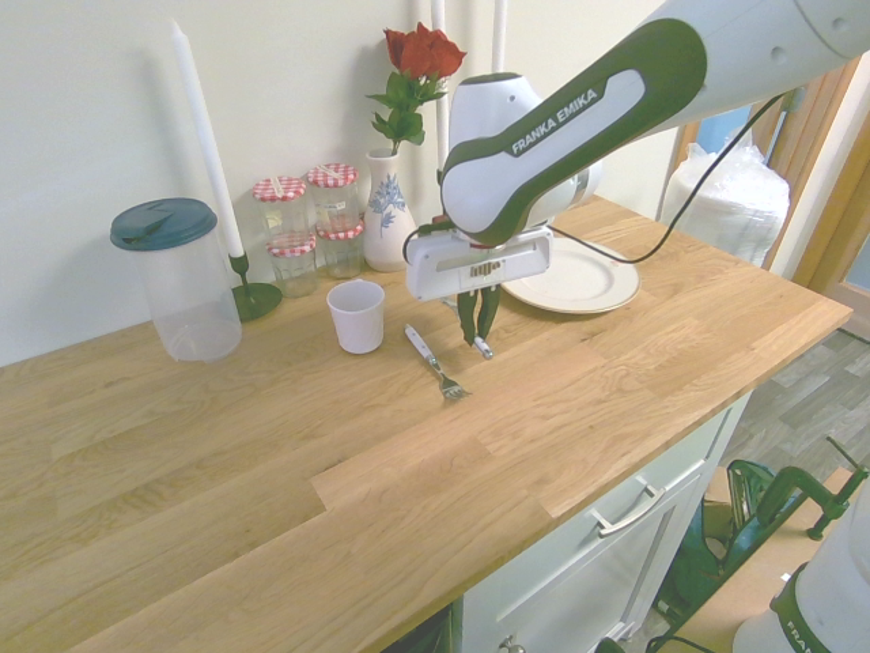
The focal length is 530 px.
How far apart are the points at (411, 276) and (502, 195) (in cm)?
21.9
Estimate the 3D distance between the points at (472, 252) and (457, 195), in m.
0.179
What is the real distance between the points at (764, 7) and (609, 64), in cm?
9.2
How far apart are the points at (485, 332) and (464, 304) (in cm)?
6.3
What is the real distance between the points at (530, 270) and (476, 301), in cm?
8.3
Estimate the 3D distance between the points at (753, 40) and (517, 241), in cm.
35.8
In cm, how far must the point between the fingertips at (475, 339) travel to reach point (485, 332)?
2.3
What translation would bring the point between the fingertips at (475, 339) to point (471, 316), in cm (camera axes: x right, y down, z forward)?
-0.9, -3.2, -4.2
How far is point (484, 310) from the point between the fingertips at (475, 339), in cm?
5.6
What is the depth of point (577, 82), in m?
0.389
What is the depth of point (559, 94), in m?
0.402
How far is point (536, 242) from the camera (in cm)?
68.8
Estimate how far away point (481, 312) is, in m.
0.735
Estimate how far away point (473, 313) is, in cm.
72.2
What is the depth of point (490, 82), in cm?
53.6
